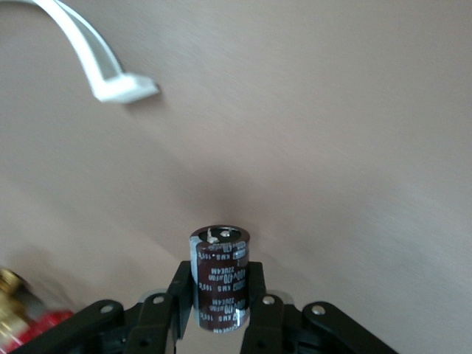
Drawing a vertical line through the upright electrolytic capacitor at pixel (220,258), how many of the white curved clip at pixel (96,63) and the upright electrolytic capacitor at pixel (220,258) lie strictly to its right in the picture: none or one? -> None.
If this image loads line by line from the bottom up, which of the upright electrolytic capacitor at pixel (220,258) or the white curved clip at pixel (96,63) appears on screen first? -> The upright electrolytic capacitor.
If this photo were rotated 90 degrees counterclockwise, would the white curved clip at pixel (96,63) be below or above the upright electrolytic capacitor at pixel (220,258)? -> Below.
